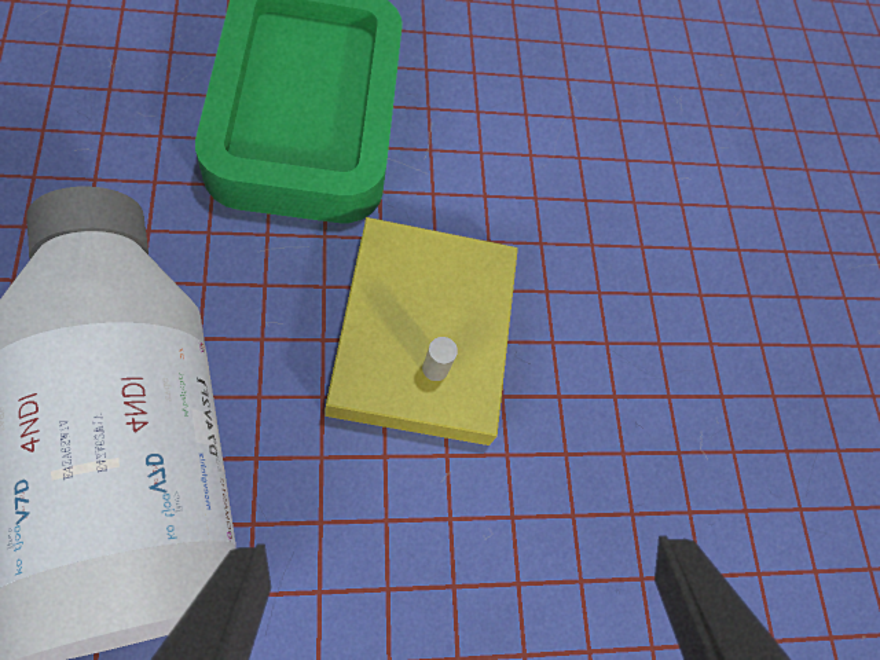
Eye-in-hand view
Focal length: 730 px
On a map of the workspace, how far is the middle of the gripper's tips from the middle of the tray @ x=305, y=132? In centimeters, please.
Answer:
~17.0 centimeters.
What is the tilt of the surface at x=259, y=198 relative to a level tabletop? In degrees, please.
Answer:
~90 deg.
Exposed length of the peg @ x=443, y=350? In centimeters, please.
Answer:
~1.5 centimeters.
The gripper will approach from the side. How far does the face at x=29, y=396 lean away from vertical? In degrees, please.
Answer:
~68 deg.
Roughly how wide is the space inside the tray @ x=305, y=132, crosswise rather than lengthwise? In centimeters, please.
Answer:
~4.4 centimeters.
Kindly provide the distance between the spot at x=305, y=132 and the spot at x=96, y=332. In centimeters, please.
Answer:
~11.2 centimeters.
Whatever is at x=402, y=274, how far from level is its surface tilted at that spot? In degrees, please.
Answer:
~0 deg.
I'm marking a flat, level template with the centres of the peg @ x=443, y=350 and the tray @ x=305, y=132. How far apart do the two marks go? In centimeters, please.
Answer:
~11.1 centimeters.
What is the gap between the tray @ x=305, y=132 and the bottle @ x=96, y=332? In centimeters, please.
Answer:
~2.7 centimeters.
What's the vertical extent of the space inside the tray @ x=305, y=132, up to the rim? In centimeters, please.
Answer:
~0.8 centimeters.
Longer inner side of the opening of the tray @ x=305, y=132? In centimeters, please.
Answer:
~7.2 centimeters.
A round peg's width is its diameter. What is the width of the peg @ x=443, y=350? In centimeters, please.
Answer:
~0.8 centimeters.
